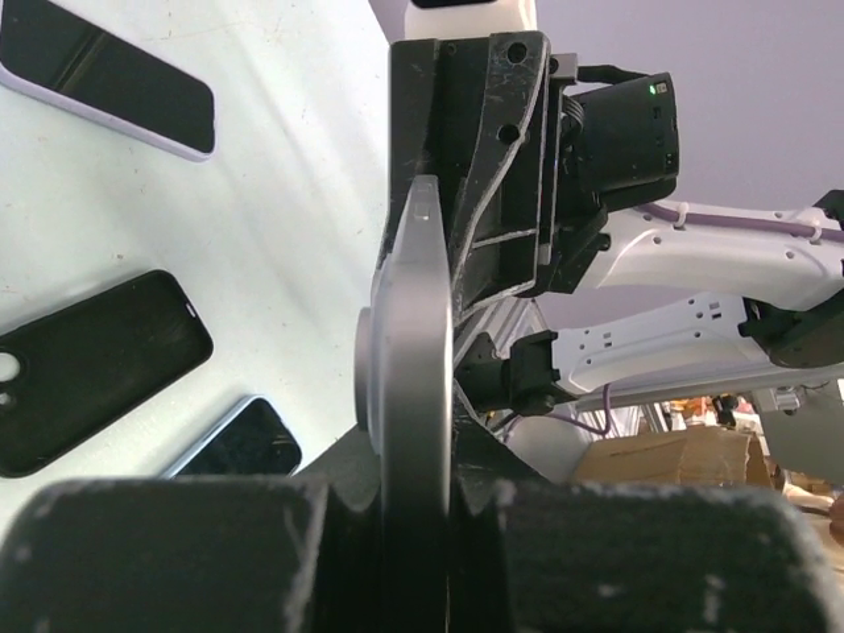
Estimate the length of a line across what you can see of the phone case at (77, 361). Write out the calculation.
Real span ≈ 7.5 cm
Edge pixels: (49, 315), (114, 419)
Span in pixels = √((114 - 49)² + (419 - 315)²) = 123 px
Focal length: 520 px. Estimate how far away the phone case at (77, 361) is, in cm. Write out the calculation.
Depth = focal length · real span / span in pixels = 520 · 7.5 / 123 = 31.7 cm
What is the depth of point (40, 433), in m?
0.294
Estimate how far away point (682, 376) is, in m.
0.736
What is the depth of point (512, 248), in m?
0.226
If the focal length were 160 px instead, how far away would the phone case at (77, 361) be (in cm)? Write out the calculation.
Depth = focal length · real span / span in pixels = 160 · 7.5 / 123 = 9.8 cm
